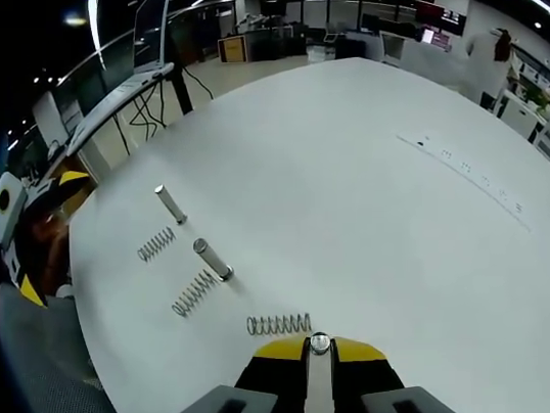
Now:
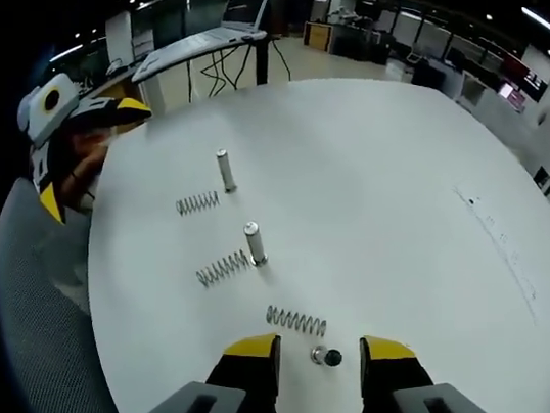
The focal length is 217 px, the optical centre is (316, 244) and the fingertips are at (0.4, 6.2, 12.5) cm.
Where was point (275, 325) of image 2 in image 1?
[259, 335]
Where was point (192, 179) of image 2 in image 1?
[145, 223]
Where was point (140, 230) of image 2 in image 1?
[116, 289]
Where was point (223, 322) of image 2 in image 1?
[211, 345]
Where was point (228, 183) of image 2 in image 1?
[177, 215]
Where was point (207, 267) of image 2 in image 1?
[180, 297]
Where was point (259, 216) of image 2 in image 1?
[213, 237]
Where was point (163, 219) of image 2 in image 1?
[132, 271]
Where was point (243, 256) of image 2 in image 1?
[208, 274]
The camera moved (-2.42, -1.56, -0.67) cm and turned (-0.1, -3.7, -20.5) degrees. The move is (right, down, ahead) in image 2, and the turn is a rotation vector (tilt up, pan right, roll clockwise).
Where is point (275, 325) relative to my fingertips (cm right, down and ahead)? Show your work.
Match in image 1: (259, 335)
Lens distortion: too large to triangulate
Estimated depth ~ 18.1 cm
Right of the camera ~ -3.6 cm
Down from the camera ~ 7.1 cm
Offset = (right, down, depth) - fingertips = (-3.6, 7.1, 18.1) - (0.4, 6.2, 12.5) = (-4.0, 0.9, 5.6) cm
Between the fingers? no
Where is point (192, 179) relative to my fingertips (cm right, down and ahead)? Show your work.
Match in image 1: (145, 223)
Lens distortion: too large to triangulate
Estimated depth ~ 24.5 cm
Right of the camera ~ -16.4 cm
Down from the camera ~ -8.7 cm
Offset = (right, down, depth) - fingertips = (-16.4, -8.7, 24.5) - (0.4, 6.2, 12.5) = (-16.8, -14.9, 12.0) cm
Between the fingers? no
